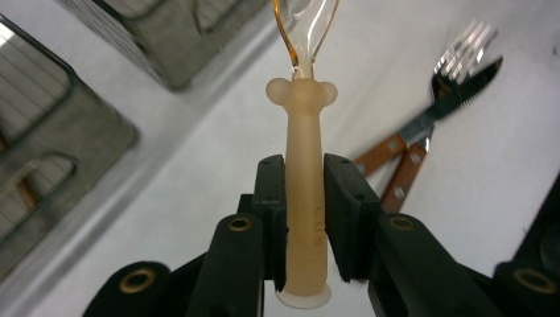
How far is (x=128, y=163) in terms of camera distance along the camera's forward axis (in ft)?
0.618

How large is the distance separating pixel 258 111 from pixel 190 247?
0.101 metres

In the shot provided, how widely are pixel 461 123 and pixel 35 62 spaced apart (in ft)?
1.009

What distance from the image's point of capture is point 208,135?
0.645 ft

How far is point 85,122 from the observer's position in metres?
0.138

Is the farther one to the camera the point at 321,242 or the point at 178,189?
the point at 178,189

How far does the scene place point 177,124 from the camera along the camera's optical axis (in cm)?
19.7

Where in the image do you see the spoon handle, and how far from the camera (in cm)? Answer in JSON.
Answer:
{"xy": [304, 192], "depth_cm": 8.8}

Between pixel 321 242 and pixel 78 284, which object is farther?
pixel 78 284

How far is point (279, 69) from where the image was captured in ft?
0.692

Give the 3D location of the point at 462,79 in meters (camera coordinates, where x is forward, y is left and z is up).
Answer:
(0.216, -0.139, 0.060)

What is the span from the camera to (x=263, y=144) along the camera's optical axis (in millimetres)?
198

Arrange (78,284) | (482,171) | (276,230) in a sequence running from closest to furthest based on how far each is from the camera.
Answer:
(276,230) → (78,284) → (482,171)

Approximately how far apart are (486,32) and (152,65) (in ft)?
0.835

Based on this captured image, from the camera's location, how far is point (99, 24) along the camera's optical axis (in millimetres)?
169

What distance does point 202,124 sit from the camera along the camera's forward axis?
0.649 ft

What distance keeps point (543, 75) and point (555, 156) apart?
65mm

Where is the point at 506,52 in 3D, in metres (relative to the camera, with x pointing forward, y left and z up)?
(0.227, -0.181, 0.085)
